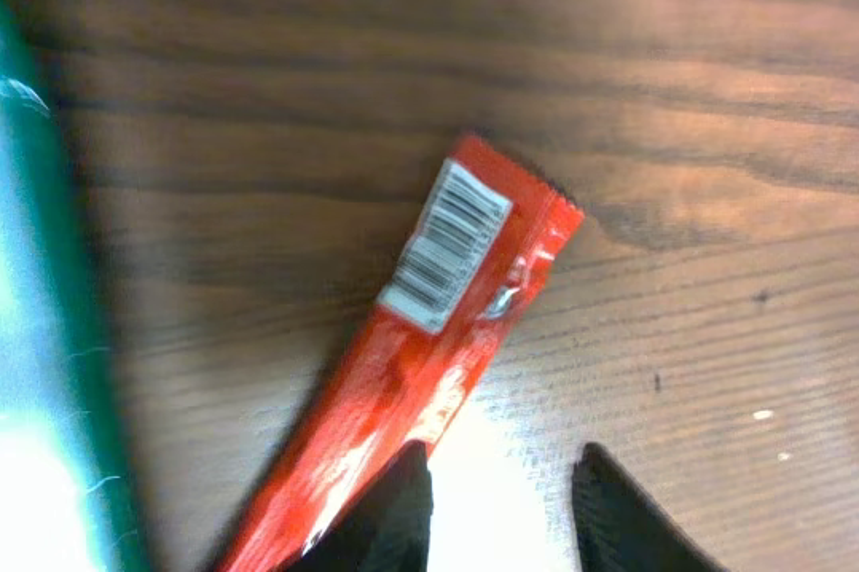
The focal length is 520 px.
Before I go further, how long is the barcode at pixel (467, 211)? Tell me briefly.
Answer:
Best guess, 3 cm.
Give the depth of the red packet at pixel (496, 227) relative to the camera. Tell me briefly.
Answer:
About 11 cm.
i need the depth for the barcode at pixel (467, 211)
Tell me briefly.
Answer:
Its depth is about 11 cm.
